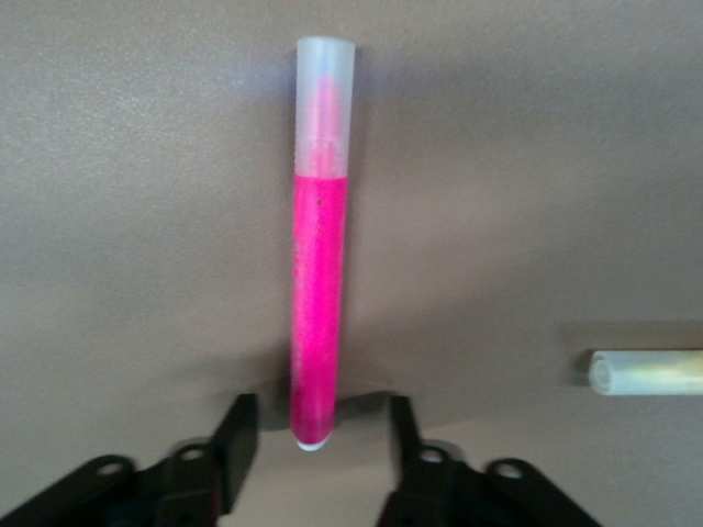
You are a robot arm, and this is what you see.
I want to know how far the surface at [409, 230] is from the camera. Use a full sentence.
The surface at [409, 230] lies at roughly 13.6 centimeters from the camera.
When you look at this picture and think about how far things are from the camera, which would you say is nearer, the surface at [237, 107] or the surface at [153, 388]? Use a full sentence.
Looking at the surface at [237, 107] and the surface at [153, 388], what sits nearer the lens is the surface at [237, 107].
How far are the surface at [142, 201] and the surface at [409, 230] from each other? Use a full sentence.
The estimated distance from the surface at [409, 230] to the surface at [142, 201] is 8.4 centimeters.
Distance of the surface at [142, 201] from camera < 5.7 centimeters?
no
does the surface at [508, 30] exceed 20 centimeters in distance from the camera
no
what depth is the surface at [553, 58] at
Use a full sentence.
From where the picture was taken, the surface at [553, 58] is about 11.8 centimeters away.
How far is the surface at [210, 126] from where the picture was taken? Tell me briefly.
The surface at [210, 126] sits 12.5 centimeters from the camera.
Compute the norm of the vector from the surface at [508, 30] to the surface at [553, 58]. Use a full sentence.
The segment joining the surface at [508, 30] and the surface at [553, 58] has a length of 1.5 centimeters.
